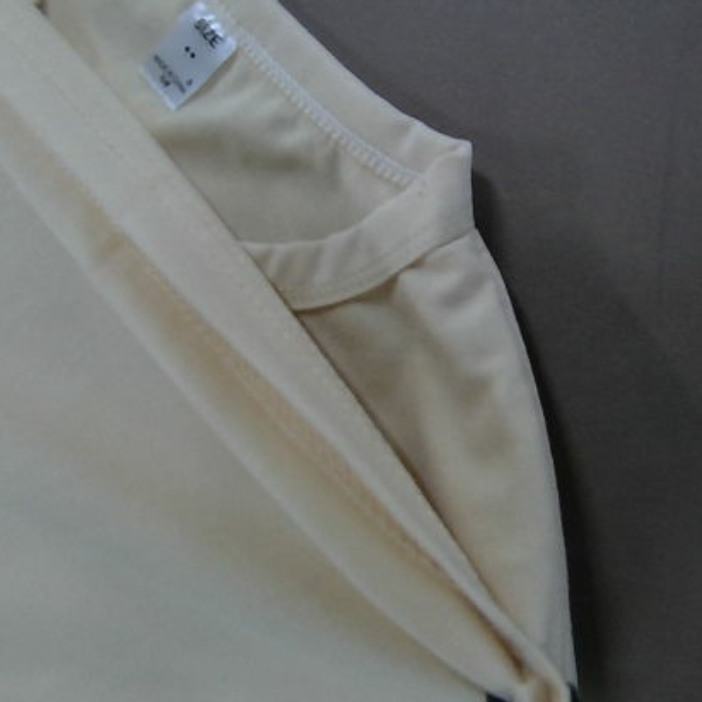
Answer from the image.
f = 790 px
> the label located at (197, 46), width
approximately 26 millimeters
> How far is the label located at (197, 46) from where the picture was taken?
approximately 219 millimeters
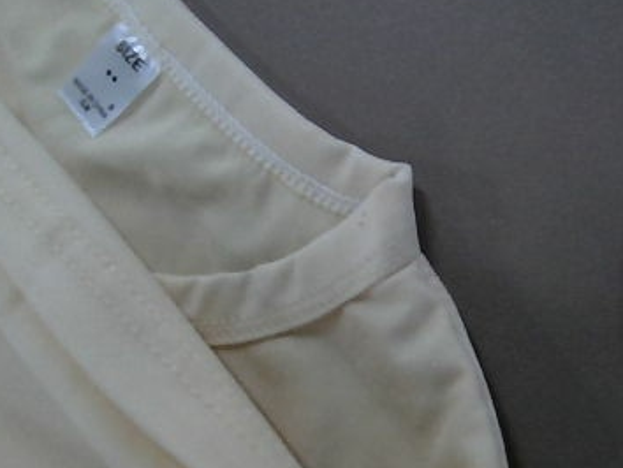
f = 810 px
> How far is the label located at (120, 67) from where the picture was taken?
approximately 216 millimeters
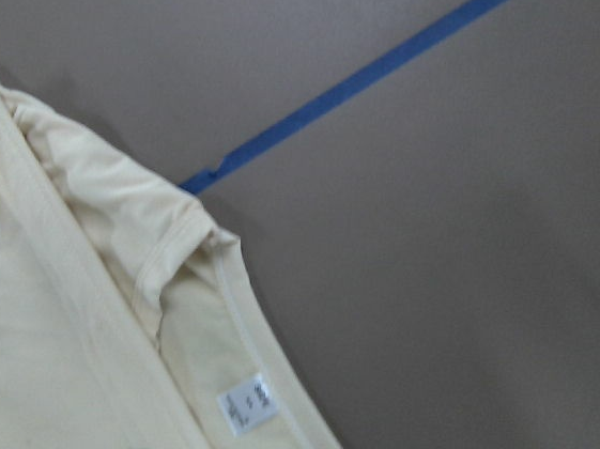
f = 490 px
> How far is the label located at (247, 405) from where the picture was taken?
approximately 241 millimeters
